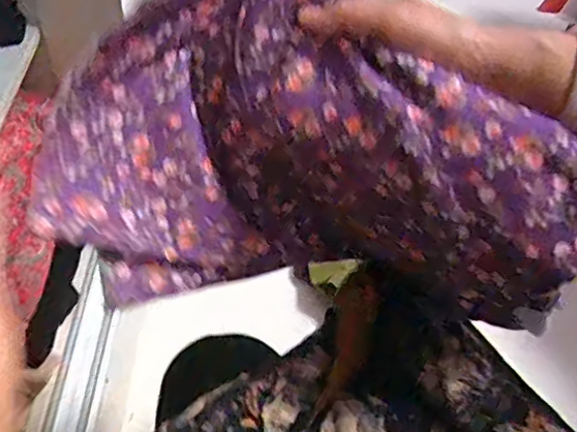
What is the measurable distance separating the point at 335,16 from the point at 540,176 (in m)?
0.141

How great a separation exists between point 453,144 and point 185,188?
0.550 ft

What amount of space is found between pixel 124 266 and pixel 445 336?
0.241m

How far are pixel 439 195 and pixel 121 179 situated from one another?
194 millimetres

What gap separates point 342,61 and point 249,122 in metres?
0.069

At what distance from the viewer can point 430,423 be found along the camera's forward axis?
437 millimetres

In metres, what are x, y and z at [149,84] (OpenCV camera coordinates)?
(-0.087, -0.083, 0.366)

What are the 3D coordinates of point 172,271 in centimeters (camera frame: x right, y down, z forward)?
(-7.8, 3.7, 39.5)

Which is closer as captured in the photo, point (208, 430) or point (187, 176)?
point (187, 176)

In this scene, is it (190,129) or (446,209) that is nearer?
(446,209)

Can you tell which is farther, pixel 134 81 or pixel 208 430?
pixel 208 430

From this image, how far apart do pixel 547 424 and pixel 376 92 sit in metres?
0.266

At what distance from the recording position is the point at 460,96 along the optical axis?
12.48 inches

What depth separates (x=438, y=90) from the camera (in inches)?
12.44

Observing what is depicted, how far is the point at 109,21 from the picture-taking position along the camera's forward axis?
63.3cm

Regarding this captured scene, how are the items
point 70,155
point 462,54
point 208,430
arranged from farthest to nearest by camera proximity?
point 208,430
point 70,155
point 462,54

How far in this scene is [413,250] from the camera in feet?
1.225

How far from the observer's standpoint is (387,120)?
0.322 m

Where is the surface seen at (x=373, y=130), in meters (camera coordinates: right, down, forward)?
(0.047, -0.047, 0.327)

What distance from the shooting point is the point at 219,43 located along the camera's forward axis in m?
0.360

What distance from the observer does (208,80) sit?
1.229 ft

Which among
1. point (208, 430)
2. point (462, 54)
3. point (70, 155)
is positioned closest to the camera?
point (462, 54)

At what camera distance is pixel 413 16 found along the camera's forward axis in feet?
1.038
